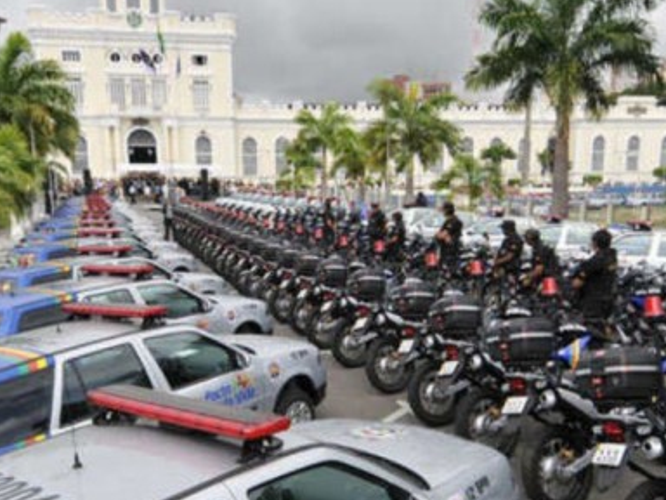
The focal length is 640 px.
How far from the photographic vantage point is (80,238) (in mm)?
12046

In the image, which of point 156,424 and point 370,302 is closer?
point 156,424

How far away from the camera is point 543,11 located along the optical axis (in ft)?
59.9

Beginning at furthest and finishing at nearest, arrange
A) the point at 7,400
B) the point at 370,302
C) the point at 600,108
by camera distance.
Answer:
the point at 600,108, the point at 370,302, the point at 7,400

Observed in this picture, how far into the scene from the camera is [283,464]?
2594 millimetres

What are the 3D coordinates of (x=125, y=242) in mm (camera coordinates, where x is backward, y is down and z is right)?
(-11251, -141, -3697)

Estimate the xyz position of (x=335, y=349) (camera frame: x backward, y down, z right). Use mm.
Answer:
(-8632, 1335, 17)

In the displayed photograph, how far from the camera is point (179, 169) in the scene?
2836 inches

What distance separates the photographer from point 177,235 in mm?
22089

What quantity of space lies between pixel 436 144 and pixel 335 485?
90.4ft

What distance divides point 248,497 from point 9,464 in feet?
3.22

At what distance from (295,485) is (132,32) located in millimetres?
76810

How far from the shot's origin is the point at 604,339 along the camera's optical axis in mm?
6887

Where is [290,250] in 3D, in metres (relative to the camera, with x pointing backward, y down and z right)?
(-11.67, 0.01, -0.79)

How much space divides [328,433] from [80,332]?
7.24 ft

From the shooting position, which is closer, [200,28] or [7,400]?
[7,400]

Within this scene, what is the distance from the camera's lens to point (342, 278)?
931cm

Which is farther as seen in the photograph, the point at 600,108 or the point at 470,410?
the point at 600,108

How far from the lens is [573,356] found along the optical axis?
5.83 meters

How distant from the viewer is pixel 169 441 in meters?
2.70

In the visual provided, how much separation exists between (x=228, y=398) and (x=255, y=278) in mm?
7305

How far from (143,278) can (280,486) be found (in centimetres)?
620

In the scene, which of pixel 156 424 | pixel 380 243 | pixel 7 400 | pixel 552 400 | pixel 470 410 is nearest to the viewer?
pixel 156 424
